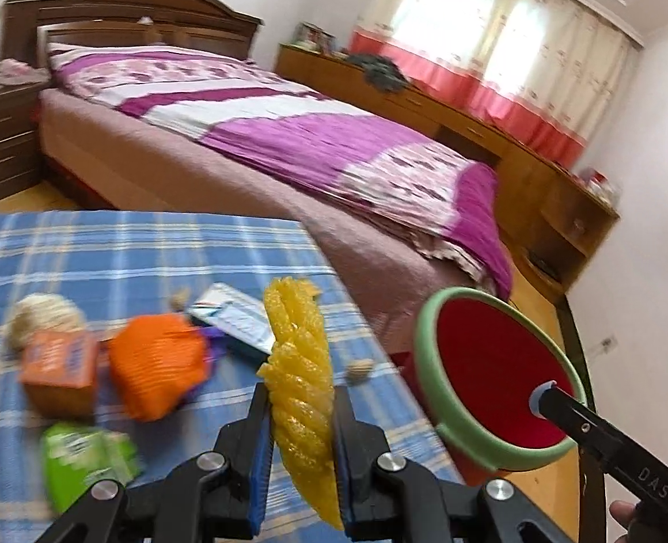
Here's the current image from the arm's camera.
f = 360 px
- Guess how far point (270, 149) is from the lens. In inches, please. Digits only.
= 35.4
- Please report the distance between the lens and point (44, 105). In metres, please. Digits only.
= 1.024
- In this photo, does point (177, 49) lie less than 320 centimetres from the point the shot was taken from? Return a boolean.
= True
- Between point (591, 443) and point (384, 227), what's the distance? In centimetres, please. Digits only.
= 70.1
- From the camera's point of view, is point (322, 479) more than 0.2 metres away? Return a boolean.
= False
